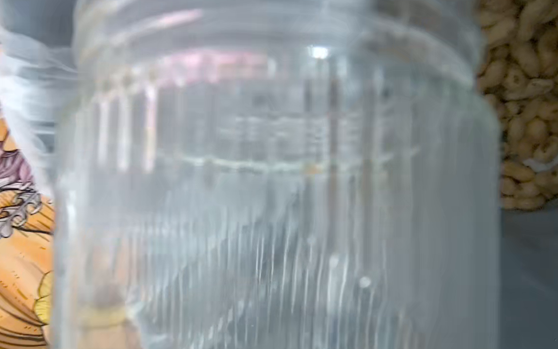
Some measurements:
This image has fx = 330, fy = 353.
[request] How far is the surface at column 527, row 54 from where the picture was taken in centimeters?
[reply] 22.2 cm
[request] farther from camera: the surface at column 36, row 268 than the surface at column 536, row 78?
[reply] Yes
[request] Range to the surface at column 21, row 343 in centimeters?
[reply] 26.4 cm
